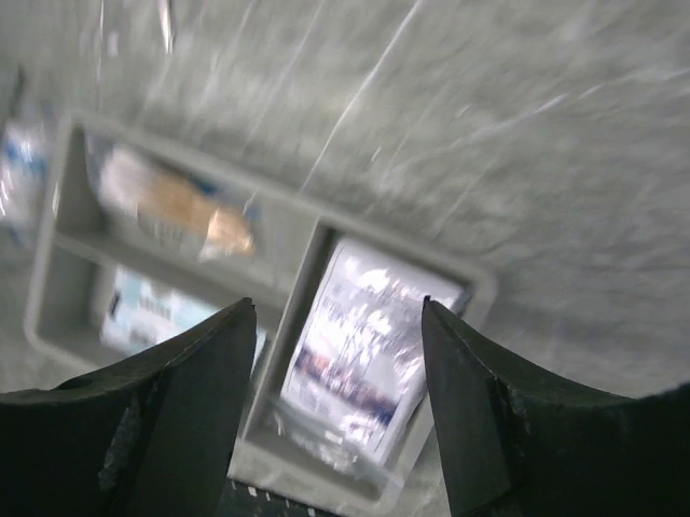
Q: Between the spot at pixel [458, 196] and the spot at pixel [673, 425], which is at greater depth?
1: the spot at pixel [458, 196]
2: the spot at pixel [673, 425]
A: 1: the spot at pixel [458, 196]
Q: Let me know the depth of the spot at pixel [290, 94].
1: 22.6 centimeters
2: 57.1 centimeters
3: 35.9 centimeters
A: 1: 22.6 centimeters
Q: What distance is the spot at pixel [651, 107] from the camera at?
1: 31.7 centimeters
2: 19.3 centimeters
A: 2: 19.3 centimeters
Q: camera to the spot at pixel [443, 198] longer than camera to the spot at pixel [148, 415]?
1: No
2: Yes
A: 2: Yes
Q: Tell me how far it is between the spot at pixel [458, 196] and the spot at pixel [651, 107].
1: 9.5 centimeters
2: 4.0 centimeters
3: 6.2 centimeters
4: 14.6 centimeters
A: 1: 9.5 centimeters
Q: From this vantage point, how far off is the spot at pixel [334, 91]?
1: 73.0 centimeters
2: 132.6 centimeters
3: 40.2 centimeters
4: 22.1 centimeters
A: 4: 22.1 centimeters
